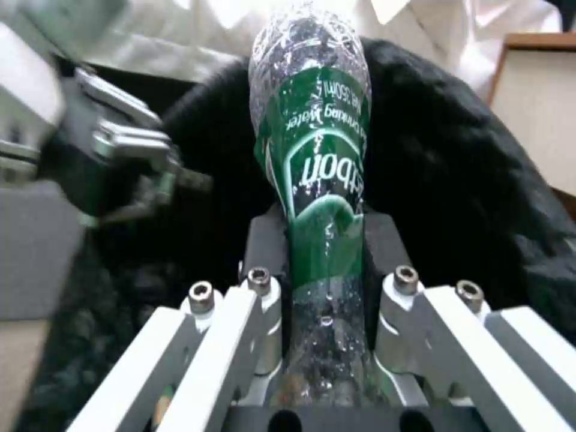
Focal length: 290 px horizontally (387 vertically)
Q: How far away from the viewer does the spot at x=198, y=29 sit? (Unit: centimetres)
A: The depth of the spot at x=198, y=29 is 39.1 cm.
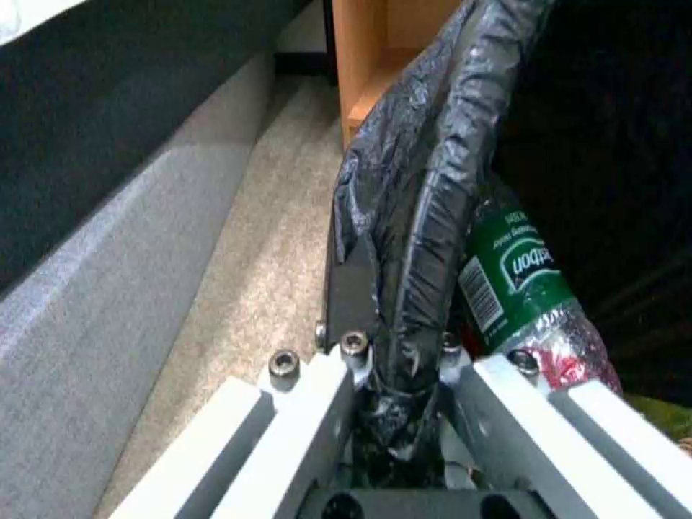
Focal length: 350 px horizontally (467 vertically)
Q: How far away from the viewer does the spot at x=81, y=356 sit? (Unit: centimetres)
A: The depth of the spot at x=81, y=356 is 31.3 cm.
